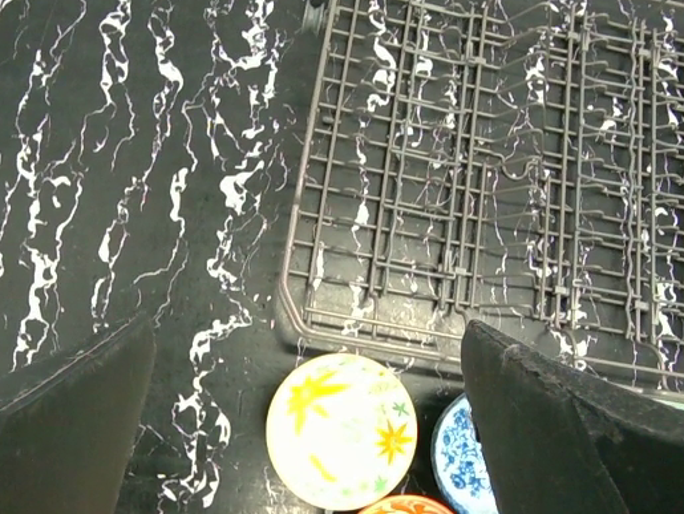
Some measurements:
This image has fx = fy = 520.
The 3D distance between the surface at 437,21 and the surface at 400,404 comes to 41 centimeters.
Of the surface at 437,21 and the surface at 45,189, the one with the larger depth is the surface at 437,21.
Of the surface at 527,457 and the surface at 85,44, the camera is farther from the surface at 85,44.
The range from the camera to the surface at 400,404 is 43 centimeters.
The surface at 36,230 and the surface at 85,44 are 19 centimeters apart.
